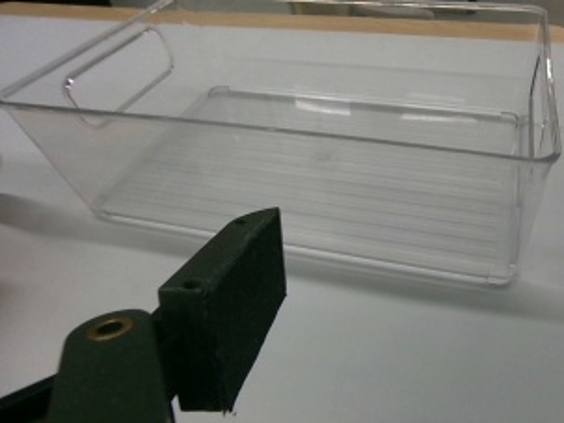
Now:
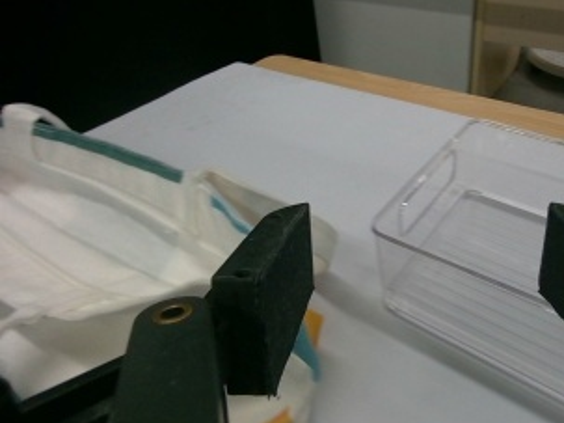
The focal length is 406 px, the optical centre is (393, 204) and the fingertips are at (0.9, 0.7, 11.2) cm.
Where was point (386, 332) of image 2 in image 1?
[94, 241]
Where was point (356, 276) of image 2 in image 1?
[61, 196]
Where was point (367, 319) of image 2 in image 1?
[70, 234]
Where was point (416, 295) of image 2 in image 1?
[144, 198]
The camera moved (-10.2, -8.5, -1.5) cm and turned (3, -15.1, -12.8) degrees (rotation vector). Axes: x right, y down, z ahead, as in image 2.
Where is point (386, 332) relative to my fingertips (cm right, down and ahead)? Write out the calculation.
In image 1: (94, 241)
Lens distortion: small
With the camera's turn undone = (94, 241) rotated by (-3, 15.1, 12.8) degrees = (231, 209)
Parallax in x = 231 - 386 = -155 px
Pixels from centre = 231 - 393 = -162 px
Depth = (focal length * move right - pixels from centre * move ahead) / parallax = (406 * (-10.2) - (-162) * (-1.5)) / (-155) = (-4141.2 - 243) / (-155) = -4384.2 / (-155) = 28.3 cm
Right of the camera = (x - centre x) * depth / focal length = (386 - 393) * 28.3 / 406 = -0.5 cm
Down from the camera = (y - centre y) * depth / focal length = (332 - 204) * 28.3 / 406 = 8.9 cm
Offset = (right, down, depth) - fingertips = (-0.5, 8.9, 28.3) - (0.9, 0.7, 11.2) = (-1.4, 8.2, 17.1) cm
If I closed now, would that point be between the fingertips? no
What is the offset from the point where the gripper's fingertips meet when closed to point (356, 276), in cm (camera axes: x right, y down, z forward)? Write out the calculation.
In image 1: (61, 196)
Lens distortion: small
With the camera's turn undone = (61, 196) rotated by (-3, 15.1, 12.8) degrees = (217, 165)
Parallax in x = 217 - 356 = -139 px
Pixels from centre = 217 - 393 = -176 px
Depth = (focal length * move right - pixels from centre * move ahead) / parallax = (406 * (-10.2) - (-176) * (-1.5)) / (-139) = (-4141.2 - 264) / (-139) = -4405.2 / (-139) = 31.7 cm
Right of the camera = (x - centre x) * depth / focal length = (356 - 393) * 31.7 / 406 = -2.9 cm
Down from the camera = (y - centre y) * depth / focal length = (276 - 204) * 31.7 / 406 = 5.6 cm
Offset = (right, down, depth) - fingertips = (-2.9, 5.6, 31.7) - (0.9, 0.7, 11.2) = (-3.8, 4.9, 20.5) cm
If I closed now, would that point be between the fingertips? no
